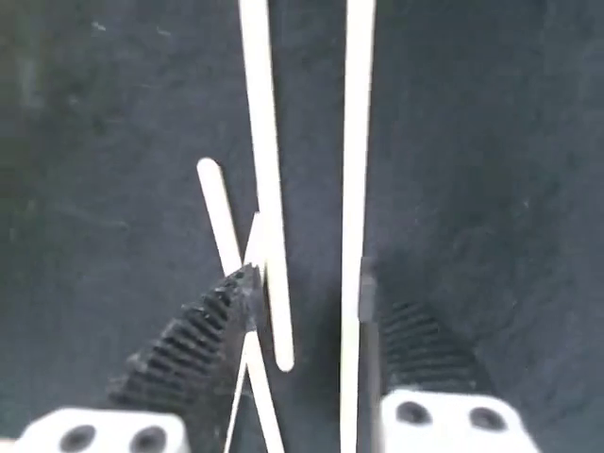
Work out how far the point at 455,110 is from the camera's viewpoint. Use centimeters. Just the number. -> 12.8
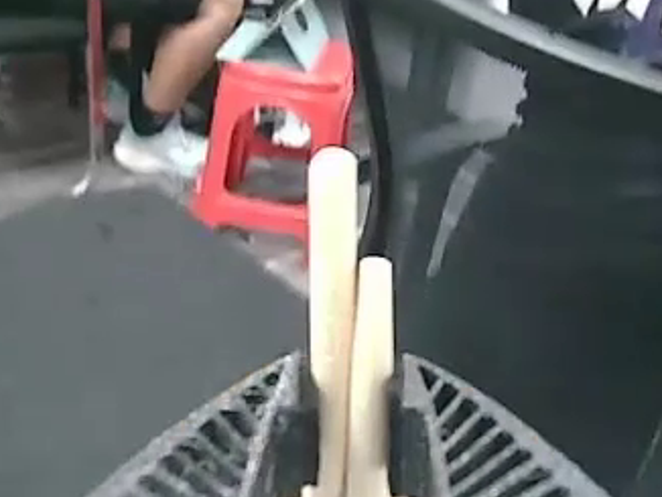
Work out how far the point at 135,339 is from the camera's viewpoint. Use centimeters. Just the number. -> 59.5
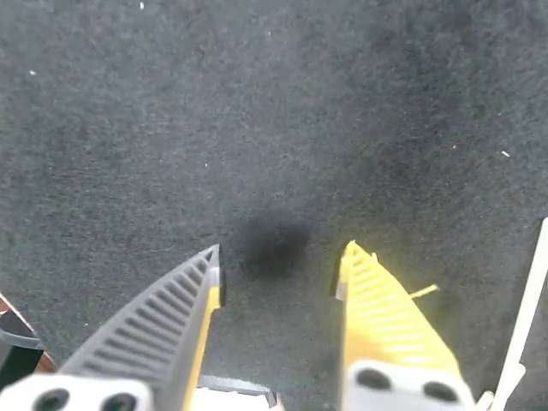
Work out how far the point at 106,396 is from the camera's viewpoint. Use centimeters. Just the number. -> 7.1
